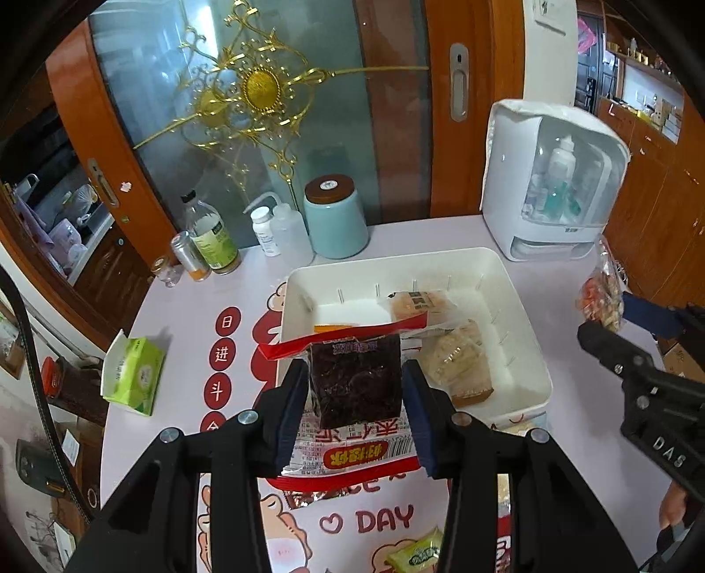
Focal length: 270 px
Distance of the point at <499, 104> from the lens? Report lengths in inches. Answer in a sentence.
From the lens, the point at <499, 104> is about 11.5 in away.
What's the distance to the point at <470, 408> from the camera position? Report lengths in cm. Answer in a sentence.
The distance from the camera to the point at <470, 408> is 31.3 cm.
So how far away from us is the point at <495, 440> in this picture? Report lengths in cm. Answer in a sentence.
Along the camera's viewing axis, the point at <495, 440> is 6.6 cm out.
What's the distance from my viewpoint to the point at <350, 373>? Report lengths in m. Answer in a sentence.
In camera coordinates, the point at <350, 373> has a depth of 0.106 m.
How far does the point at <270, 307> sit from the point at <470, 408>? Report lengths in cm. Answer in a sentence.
distance from the point at <470, 408> to the point at <270, 307> is roughly 36.2 cm
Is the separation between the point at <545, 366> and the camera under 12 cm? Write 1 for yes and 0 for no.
0
